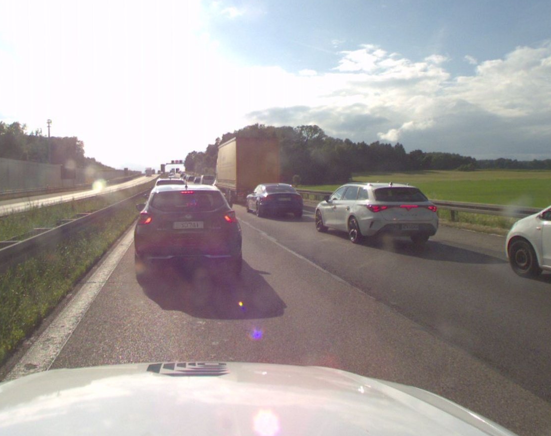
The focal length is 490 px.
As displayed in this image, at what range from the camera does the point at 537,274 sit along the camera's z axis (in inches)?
330

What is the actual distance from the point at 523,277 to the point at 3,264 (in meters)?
7.52

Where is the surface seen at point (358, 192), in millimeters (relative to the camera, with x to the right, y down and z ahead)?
(1899, -654, 12614)

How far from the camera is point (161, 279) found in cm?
740

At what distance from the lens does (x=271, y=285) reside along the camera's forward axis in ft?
23.6

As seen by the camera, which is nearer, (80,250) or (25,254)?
(25,254)

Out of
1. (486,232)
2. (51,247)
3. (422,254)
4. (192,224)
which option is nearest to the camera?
(192,224)

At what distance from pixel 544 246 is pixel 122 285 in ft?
20.4

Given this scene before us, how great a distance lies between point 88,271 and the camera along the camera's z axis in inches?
315

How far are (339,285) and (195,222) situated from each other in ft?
7.46

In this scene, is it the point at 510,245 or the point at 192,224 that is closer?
the point at 192,224

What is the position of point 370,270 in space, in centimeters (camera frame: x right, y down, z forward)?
(144, 82, 851)

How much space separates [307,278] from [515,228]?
3.41 meters

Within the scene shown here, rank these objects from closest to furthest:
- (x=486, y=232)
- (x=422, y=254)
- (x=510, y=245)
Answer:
1. (x=510, y=245)
2. (x=422, y=254)
3. (x=486, y=232)

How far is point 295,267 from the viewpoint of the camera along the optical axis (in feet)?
28.4

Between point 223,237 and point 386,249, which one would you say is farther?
point 386,249

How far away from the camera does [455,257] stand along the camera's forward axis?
10.3 metres

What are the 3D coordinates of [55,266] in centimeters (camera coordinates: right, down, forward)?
(-333, 74, 691)

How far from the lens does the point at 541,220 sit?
26.7ft

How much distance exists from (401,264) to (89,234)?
258 inches

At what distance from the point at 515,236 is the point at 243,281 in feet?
14.6

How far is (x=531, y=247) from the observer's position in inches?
328

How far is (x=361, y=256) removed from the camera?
9.88 meters
